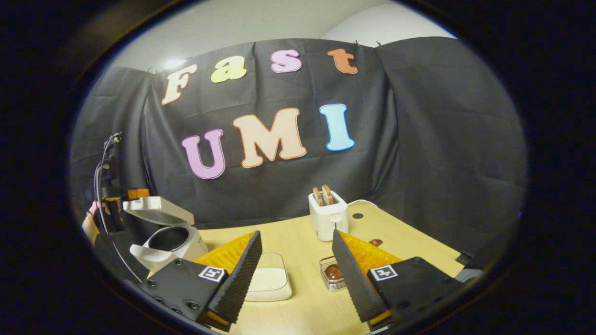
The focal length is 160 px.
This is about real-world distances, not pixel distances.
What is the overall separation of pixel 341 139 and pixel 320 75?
478mm

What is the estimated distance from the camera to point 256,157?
0.796 metres

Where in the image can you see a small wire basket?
(328, 282)

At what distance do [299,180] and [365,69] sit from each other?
1002mm

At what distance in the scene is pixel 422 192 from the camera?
0.743m

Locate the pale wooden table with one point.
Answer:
(299, 311)

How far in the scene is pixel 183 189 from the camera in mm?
745

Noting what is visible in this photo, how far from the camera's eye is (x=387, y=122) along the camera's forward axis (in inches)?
33.47

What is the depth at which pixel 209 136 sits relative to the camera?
2.424ft

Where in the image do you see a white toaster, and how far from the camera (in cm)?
(328,216), 51.8 cm

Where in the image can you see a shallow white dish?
(270, 282)

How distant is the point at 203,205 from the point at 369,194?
1065 mm

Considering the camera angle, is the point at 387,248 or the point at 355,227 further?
the point at 355,227

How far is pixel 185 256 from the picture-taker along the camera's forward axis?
0.282 meters

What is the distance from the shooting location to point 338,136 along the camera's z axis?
0.836 m

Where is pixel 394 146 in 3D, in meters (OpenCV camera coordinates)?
(0.657, -0.168, 0.882)

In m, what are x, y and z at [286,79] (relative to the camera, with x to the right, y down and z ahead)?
(-0.070, -0.584, 0.746)

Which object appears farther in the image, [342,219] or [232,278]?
[342,219]

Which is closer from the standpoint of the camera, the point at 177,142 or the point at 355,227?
the point at 355,227

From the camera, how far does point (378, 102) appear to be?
0.806 metres

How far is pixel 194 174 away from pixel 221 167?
0.196m
